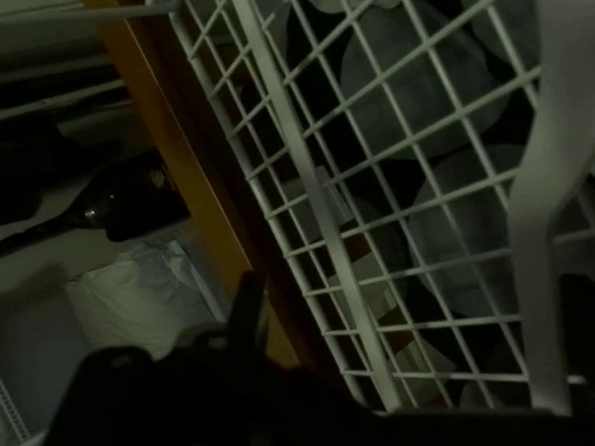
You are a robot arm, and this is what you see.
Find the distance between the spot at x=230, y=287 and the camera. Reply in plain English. Looking through the camera, the spot at x=230, y=287 is about 48.0 cm away.
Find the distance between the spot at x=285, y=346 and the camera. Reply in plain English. Looking through the camera, the spot at x=285, y=346 is about 43.9 cm away.
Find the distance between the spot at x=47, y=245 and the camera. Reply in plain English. Looking through the camera, the spot at x=47, y=245 is about 176.9 cm away.
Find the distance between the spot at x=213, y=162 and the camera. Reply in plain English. Looking through the camera, the spot at x=213, y=162 is about 43.3 cm away.
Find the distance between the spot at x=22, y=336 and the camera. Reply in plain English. Looking through the camera, the spot at x=22, y=336 is about 166.4 cm away.
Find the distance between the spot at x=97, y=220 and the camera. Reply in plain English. Looking through the camera, the spot at x=97, y=220 is about 177.4 cm away.
